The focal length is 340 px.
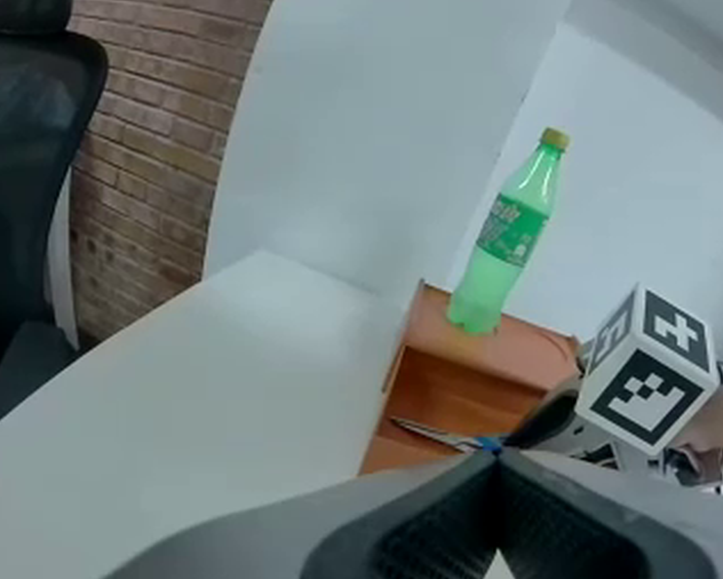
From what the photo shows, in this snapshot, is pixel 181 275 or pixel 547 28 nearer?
pixel 547 28

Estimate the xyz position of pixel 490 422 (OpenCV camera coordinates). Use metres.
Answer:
(0.132, 0.146, 0.341)

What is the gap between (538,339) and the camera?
1.325ft

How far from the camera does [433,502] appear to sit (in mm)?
76

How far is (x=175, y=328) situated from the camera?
35.7 centimetres

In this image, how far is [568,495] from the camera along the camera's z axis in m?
0.067

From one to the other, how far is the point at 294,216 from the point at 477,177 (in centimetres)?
28.3

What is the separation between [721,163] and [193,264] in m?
1.240

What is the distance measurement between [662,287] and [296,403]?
0.738 meters

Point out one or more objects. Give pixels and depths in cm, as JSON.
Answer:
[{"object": "box", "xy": [438, 392], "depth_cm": 36.2}]

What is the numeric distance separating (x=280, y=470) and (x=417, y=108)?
0.443 meters

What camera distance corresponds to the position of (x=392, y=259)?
52.5cm

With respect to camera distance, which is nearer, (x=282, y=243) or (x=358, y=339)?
(x=358, y=339)

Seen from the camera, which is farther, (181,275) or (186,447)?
(181,275)

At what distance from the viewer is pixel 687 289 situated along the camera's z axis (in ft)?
1.736

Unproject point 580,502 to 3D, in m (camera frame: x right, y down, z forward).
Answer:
(0.047, 0.052, 0.062)

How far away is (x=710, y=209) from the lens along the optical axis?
457 millimetres

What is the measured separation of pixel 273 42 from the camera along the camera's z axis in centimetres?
47.0
